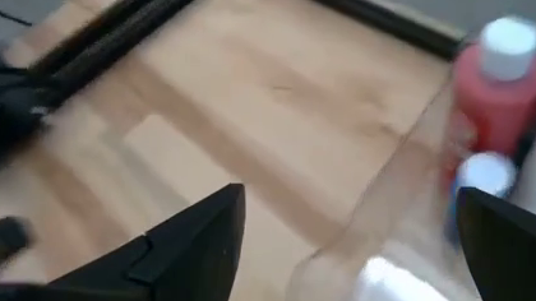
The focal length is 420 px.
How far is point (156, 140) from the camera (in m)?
0.43
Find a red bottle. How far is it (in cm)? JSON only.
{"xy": [498, 73], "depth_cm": 22.4}
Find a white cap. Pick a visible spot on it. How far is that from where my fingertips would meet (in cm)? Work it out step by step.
Where the fingertips would meet: at (353, 202), depth ≈ 10.9 cm
White cap: at (512, 35), depth ≈ 21.6 cm
Ahead = object depth − fingertip depth = 21.6 − 10.9 = 10.7 cm
Right of the fingertips ≈ 9.4 cm
Down from the fingertips ≈ -6.9 cm
Straight-line distance = √(ahead² + right² + down²) = √(10.7² + 9.4² + (-6.9)²) = 15.8 cm
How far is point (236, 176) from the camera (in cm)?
39.2
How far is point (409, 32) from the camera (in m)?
0.44
